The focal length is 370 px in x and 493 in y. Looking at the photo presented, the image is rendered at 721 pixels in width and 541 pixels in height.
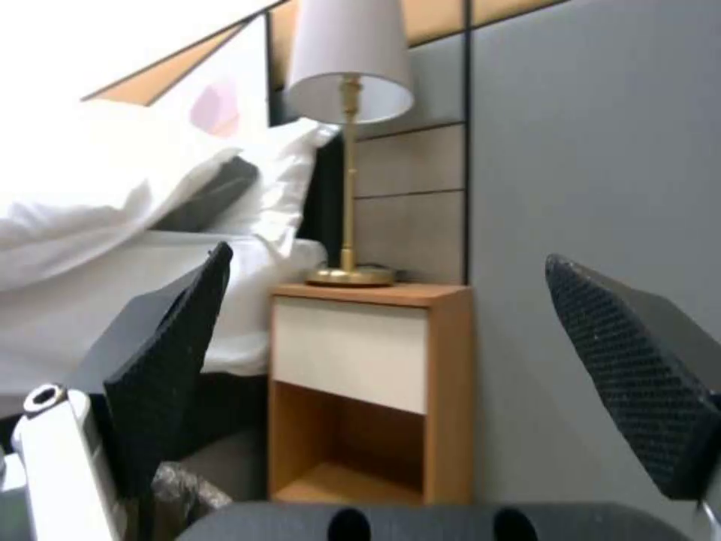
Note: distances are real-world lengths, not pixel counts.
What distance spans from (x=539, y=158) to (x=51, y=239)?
2.937 ft

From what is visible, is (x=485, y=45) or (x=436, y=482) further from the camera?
(x=485, y=45)

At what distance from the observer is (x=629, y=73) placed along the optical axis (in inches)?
28.47

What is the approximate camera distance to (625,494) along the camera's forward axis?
745 millimetres

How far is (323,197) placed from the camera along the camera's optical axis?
1.106m

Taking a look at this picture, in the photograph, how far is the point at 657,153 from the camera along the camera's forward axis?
0.705 meters

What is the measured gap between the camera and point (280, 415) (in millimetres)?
856

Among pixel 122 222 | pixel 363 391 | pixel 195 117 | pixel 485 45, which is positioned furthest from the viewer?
pixel 195 117

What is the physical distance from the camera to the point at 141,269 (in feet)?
2.005

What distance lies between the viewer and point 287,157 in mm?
993

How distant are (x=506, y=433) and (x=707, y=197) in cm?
53.2

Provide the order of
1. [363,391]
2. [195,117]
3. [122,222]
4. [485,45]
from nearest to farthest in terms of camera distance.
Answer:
1. [122,222]
2. [363,391]
3. [485,45]
4. [195,117]

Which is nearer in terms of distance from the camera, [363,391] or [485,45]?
[363,391]

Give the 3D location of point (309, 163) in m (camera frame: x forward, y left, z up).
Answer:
(1.031, 0.147, 0.228)

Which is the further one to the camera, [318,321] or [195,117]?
[195,117]

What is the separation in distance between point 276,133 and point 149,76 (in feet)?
3.383

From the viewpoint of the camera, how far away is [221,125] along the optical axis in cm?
126.9

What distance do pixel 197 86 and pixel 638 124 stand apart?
1.356 meters

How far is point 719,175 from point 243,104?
1213mm

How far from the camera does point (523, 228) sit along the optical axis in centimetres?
83.8

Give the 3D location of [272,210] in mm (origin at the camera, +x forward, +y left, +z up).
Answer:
(935, 227, 115)

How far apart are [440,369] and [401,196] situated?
0.432 m

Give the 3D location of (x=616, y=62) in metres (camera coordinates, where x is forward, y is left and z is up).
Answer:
(0.734, -0.522, 0.318)
